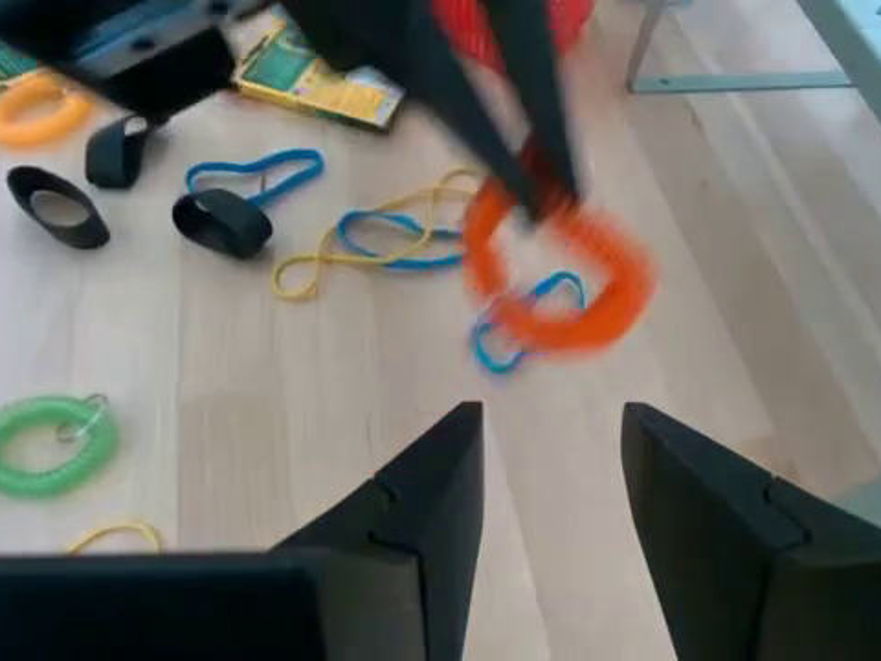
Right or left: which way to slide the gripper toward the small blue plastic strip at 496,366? left
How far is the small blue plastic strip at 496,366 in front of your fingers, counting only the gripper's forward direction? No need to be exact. 7 in
